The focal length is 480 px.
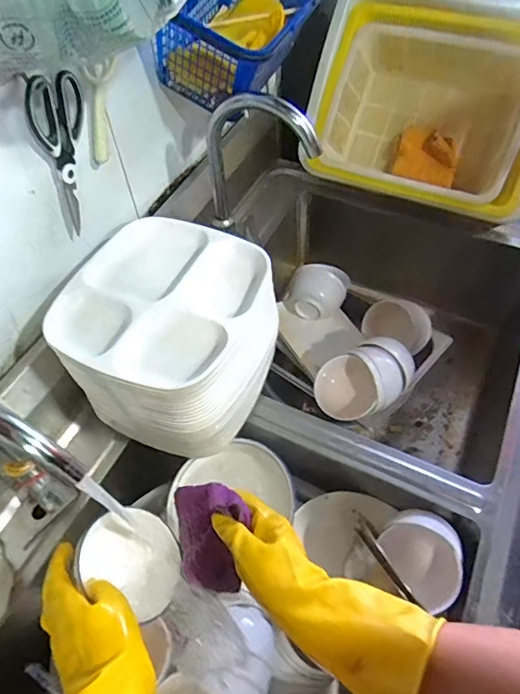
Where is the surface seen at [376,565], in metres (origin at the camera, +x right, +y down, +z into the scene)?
(0.141, 0.266, 0.585)

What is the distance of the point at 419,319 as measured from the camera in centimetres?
85.5

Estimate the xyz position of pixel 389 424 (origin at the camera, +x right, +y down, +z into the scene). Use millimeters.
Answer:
(261, 157, 971)

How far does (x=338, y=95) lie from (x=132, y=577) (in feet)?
2.91

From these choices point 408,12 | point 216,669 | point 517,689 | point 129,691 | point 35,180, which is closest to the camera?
point 517,689

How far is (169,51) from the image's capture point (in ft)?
2.18

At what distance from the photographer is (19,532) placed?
65.3 cm

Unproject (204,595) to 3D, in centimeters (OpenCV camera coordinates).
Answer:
(-5.8, 25.9, 50.2)

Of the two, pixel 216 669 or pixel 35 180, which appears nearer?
pixel 216 669

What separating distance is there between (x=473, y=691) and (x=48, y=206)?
0.66m

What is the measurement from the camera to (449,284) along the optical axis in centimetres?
103.7

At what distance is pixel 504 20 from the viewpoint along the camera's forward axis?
0.77 meters

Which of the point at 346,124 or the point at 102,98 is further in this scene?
the point at 346,124

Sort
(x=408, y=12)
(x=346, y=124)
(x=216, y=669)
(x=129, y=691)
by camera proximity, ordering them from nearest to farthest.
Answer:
(x=129, y=691)
(x=216, y=669)
(x=408, y=12)
(x=346, y=124)

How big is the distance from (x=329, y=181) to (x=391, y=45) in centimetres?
25.7

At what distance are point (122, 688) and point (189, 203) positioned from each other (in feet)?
2.33

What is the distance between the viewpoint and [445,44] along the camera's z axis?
33.96 inches

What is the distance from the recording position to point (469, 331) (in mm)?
983

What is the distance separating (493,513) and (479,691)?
1.081 ft

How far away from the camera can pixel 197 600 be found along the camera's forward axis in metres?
0.50

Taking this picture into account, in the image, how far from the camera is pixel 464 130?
1.02m

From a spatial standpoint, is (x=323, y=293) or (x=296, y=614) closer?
(x=296, y=614)

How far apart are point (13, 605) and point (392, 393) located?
60.8 centimetres
